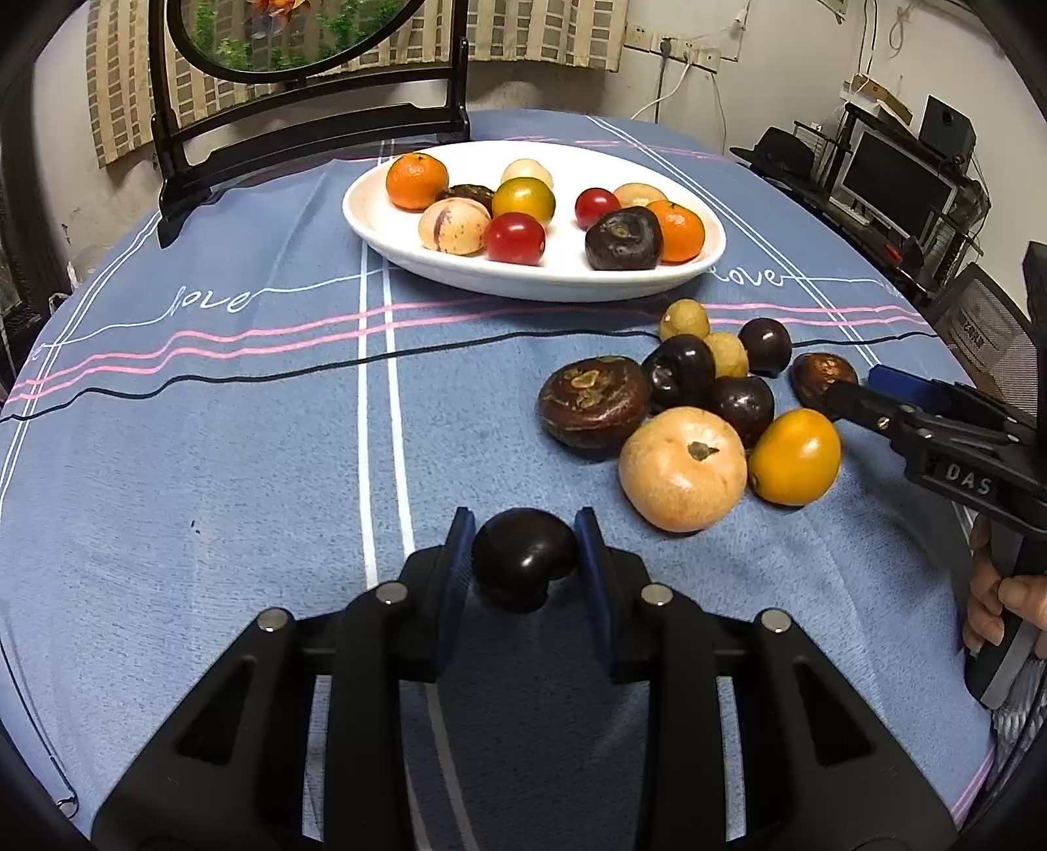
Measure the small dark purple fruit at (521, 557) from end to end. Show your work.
Physical size ≈ 2.5 cm
Opposite edges: (484, 524), (550, 583)
Apparent size = √((550 − 484)² + (583 − 524)²) = 89 px
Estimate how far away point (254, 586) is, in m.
0.103
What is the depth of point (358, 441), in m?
0.144
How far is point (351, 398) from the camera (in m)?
0.156
